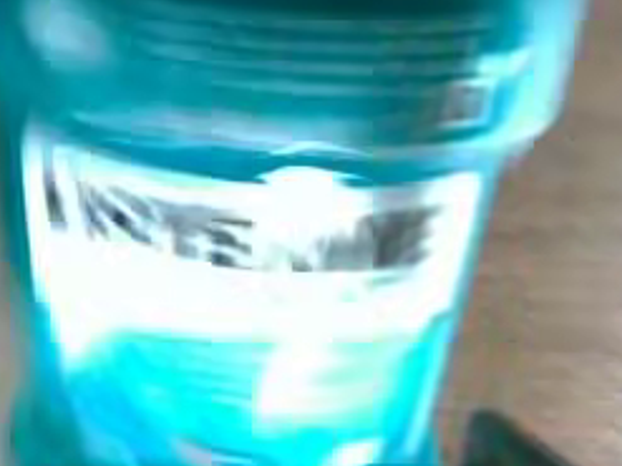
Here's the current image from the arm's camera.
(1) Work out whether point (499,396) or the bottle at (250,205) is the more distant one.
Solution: point (499,396)
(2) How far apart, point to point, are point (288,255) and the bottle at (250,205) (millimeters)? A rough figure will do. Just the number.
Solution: 8
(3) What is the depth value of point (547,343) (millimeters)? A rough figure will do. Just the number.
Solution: 150
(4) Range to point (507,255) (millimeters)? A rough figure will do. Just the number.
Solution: 141
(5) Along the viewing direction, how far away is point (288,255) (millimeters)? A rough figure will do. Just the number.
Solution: 98
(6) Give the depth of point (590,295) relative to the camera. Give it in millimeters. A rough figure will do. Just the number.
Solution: 142
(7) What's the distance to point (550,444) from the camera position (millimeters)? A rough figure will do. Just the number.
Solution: 163
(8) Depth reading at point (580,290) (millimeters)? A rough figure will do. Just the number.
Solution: 142
